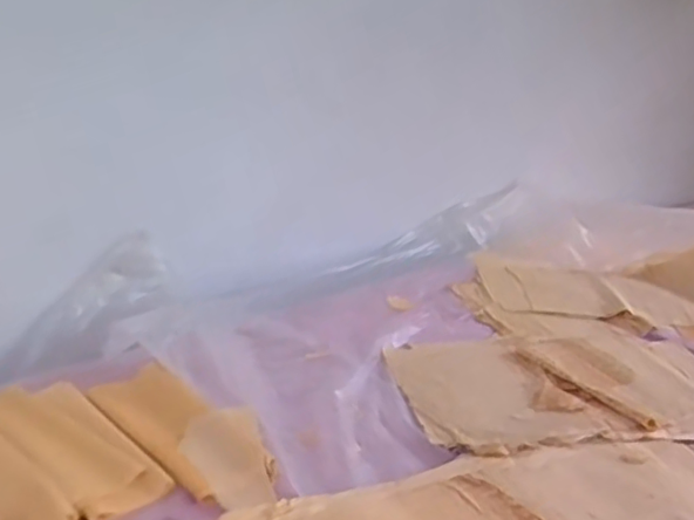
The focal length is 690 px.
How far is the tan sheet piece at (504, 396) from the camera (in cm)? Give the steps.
Opposite edges: (420, 424), (649, 412)
Physical size ~ 35.1 cm
Size in the image = sqrt((649 - 420)**2 + (424 - 412)**2) = 229 px
Depth = focal length * physical size / size in the image = 690 * 35.1 / 229 = 105.8 cm
